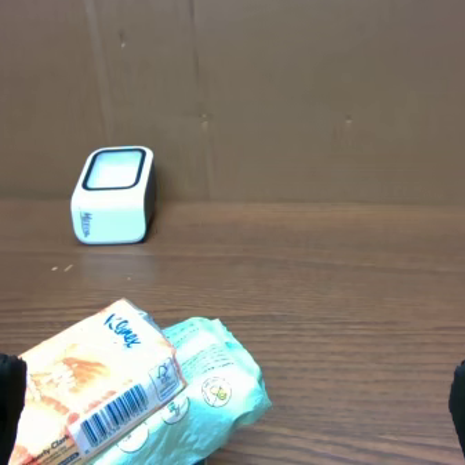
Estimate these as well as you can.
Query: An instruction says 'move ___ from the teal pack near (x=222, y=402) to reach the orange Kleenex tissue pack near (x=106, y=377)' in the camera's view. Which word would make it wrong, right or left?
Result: right
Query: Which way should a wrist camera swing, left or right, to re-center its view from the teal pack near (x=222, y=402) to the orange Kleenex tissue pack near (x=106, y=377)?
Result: left
